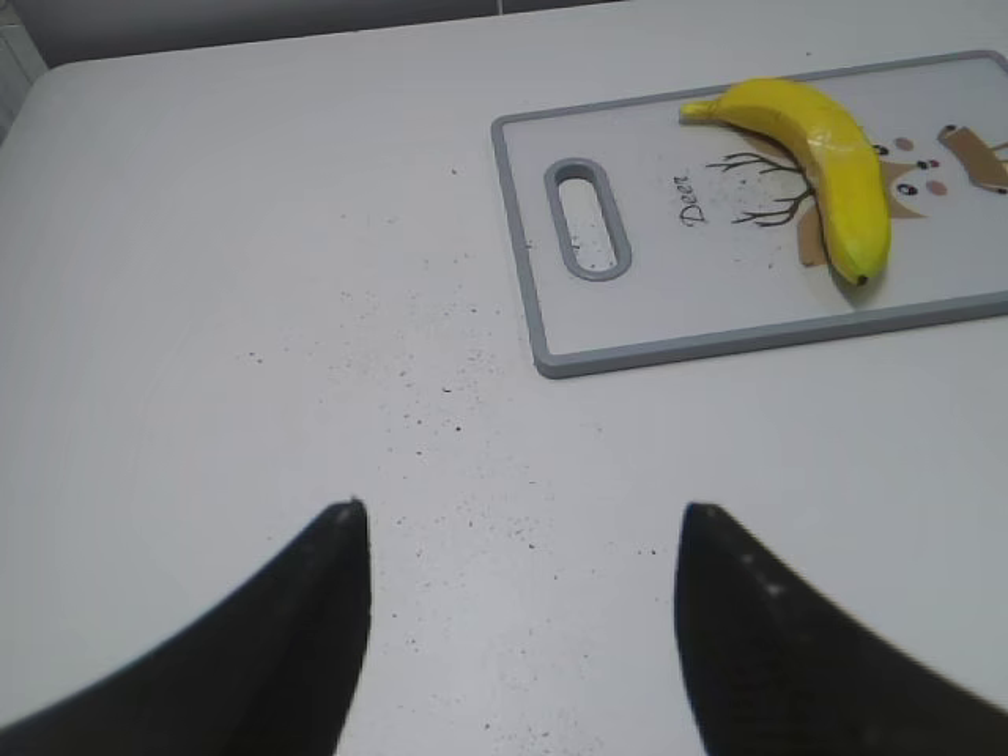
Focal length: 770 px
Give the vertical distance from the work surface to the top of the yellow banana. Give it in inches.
1.6
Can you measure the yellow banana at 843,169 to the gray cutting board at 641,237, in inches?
4.6
